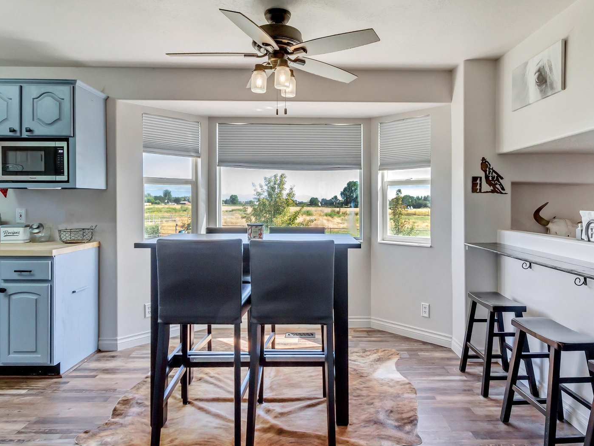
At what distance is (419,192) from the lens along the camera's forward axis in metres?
3.93

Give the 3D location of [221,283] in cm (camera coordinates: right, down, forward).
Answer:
(-38, 31, 211)

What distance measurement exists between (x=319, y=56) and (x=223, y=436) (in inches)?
109

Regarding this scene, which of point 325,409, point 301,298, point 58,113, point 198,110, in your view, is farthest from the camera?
point 198,110

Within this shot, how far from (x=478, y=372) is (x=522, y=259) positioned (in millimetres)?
1091

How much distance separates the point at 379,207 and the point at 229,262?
2.45 metres

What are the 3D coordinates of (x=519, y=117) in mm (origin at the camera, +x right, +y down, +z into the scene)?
(1675, -794, 2884)

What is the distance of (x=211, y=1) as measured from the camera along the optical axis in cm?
235

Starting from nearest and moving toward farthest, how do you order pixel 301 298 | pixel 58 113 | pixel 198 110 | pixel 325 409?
pixel 301 298 → pixel 325 409 → pixel 58 113 → pixel 198 110

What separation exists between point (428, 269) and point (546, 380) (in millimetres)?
1364

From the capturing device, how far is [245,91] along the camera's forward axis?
3642 millimetres

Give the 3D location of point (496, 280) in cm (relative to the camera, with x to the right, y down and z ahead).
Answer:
(170, 48, 334)

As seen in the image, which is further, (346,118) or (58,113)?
(346,118)

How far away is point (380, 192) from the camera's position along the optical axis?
13.7 ft

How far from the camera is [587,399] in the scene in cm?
218

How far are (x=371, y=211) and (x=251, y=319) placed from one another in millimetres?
2428

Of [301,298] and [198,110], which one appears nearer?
[301,298]

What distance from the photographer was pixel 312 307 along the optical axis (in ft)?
7.00

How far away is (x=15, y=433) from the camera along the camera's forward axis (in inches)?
97.3

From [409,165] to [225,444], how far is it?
282cm

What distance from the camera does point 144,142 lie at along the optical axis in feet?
12.8

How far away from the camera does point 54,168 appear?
3336mm

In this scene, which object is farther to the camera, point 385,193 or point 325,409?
point 385,193
